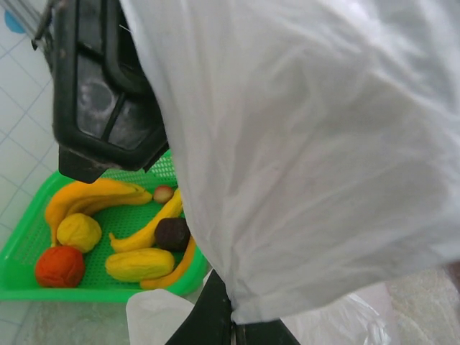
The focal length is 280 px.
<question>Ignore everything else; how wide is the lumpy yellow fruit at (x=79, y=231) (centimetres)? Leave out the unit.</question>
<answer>7.5</answer>
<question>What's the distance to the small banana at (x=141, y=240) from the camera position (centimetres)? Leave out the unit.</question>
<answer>47.0</answer>
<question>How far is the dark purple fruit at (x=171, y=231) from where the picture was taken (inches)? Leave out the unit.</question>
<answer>17.3</answer>
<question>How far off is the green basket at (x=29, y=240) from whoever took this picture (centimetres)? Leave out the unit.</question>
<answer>50.2</answer>
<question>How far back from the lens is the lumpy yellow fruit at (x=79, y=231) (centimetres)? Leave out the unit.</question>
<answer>50.1</answer>
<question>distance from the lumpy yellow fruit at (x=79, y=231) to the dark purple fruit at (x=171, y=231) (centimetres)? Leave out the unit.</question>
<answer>18.9</answer>
